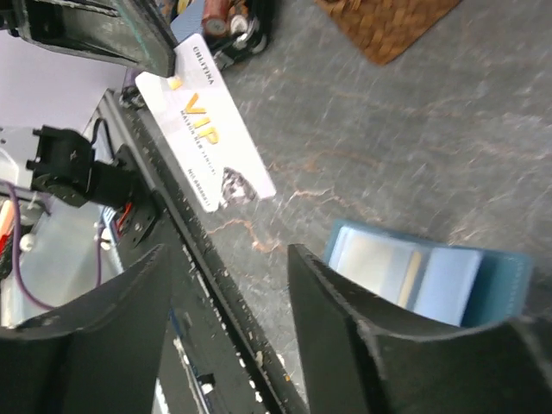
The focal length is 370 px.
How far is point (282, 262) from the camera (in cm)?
33.9
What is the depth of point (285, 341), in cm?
31.6
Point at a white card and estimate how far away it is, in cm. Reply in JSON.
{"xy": [187, 98], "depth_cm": 18.6}
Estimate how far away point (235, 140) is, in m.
0.18
